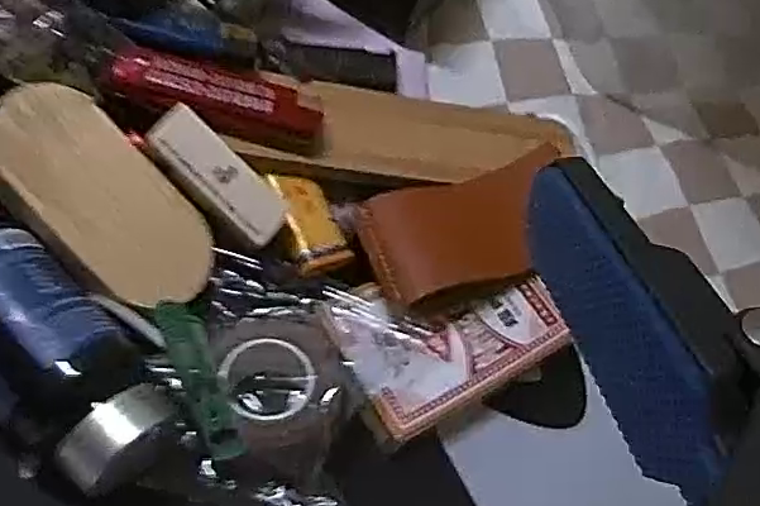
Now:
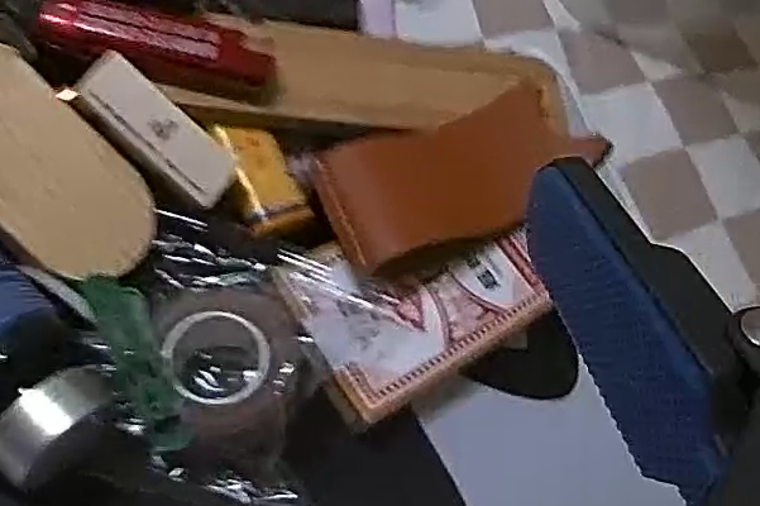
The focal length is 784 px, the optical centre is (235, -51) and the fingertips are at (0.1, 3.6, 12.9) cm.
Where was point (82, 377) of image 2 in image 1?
[149, 393]
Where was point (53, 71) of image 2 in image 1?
[122, 118]
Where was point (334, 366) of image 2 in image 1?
[369, 391]
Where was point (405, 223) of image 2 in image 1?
[436, 265]
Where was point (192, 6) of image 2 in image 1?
[250, 65]
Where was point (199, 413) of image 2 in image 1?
[251, 428]
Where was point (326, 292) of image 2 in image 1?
[364, 325]
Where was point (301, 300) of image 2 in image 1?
[342, 331]
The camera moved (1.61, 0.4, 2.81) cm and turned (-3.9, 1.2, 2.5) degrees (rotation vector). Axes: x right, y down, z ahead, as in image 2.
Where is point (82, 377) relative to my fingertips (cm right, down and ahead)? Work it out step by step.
Same point in image 1: (149, 393)
Lens distortion: too large to triangulate
Estimated depth ≈ 17.8 cm
Right of the camera ≈ -3.9 cm
Down from the camera ≈ 11.0 cm
From the fingertips = (right, down, depth) − fingertips = (-3.9, 11.0, 17.8) − (0.1, 3.6, 12.9) = (-4.0, 7.4, 4.9) cm
Between the fingers? no
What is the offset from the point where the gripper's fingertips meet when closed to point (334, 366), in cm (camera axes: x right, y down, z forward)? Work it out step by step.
Same point in image 1: (369, 391)
Lens distortion: too large to triangulate
Estimated depth ≈ 21.0 cm
Right of the camera ≈ 3.0 cm
Down from the camera ≈ 12.5 cm
From the fingertips = (right, down, depth) − fingertips = (3.0, 12.5, 21.0) − (0.1, 3.6, 12.9) = (2.9, 8.9, 8.1) cm
Between the fingers? no
